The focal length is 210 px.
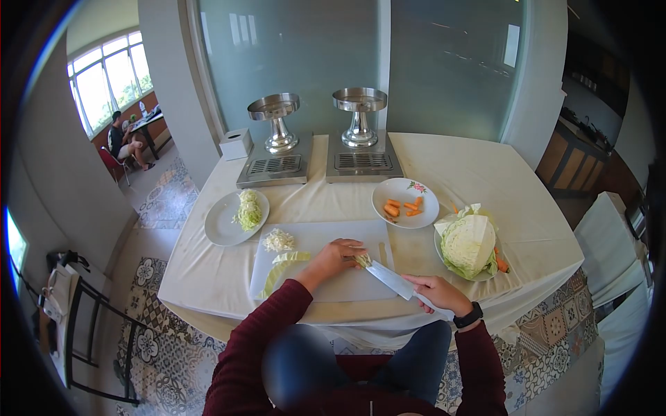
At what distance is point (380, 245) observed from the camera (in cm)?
53.8

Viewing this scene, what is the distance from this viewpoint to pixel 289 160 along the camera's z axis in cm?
75.9

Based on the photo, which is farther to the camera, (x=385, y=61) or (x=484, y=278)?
(x=385, y=61)

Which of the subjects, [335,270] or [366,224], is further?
[366,224]

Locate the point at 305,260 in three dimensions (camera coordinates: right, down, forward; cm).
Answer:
(-7.4, 11.1, 50.0)

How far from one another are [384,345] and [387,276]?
72.5 centimetres

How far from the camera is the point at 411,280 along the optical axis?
1.395 ft

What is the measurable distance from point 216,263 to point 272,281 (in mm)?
196

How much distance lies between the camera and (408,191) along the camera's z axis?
2.131 ft

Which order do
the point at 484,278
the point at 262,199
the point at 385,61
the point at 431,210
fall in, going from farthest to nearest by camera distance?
the point at 385,61 > the point at 262,199 > the point at 431,210 > the point at 484,278

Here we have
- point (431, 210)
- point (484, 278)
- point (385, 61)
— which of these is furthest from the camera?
point (385, 61)

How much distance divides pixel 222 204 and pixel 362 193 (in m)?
0.46

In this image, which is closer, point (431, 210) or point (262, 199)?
point (431, 210)

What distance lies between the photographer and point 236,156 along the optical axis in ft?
2.78

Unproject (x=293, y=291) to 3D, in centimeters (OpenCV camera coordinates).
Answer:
(-8.6, 15.5, 40.2)

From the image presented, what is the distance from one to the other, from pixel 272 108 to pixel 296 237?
52.4 cm

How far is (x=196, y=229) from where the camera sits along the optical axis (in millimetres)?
616

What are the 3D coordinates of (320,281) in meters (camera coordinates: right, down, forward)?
(-0.034, 0.149, 0.450)

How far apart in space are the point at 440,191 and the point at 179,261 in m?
0.90

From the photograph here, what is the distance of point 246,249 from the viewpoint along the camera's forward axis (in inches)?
21.63

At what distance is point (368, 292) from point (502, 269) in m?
0.37

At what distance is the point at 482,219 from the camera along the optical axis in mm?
421

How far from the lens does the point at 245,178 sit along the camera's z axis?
70.5cm
